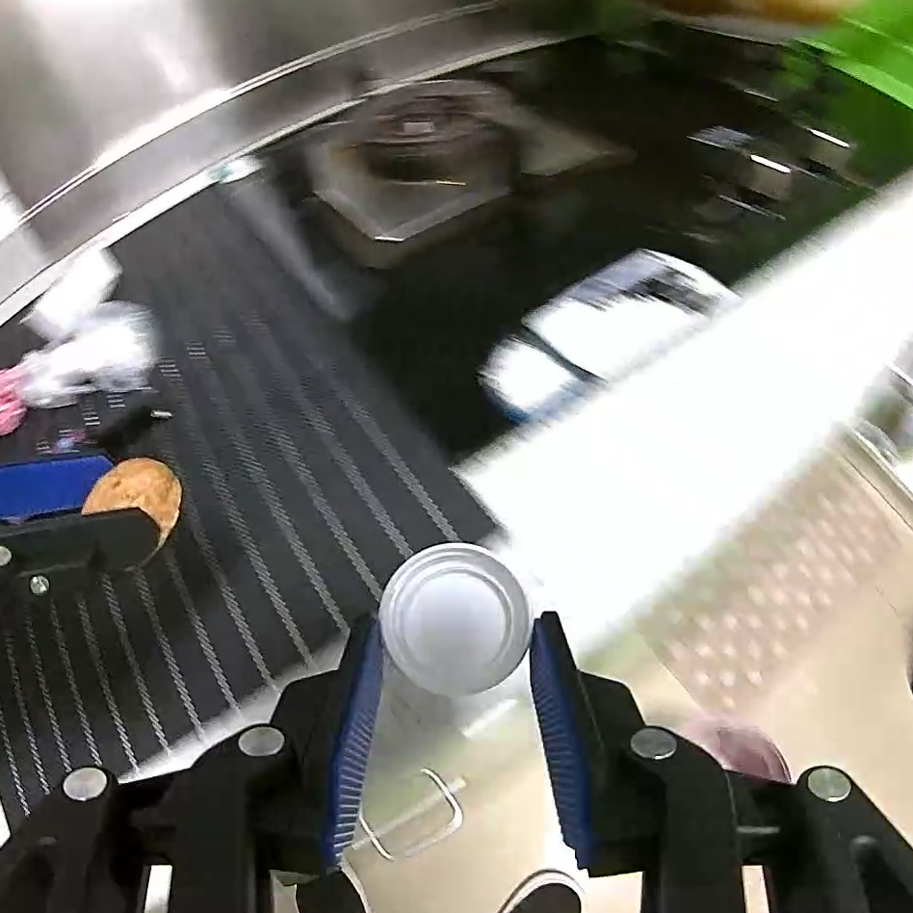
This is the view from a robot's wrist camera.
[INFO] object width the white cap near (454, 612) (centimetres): 3.3
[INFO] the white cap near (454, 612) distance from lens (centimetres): 12.5
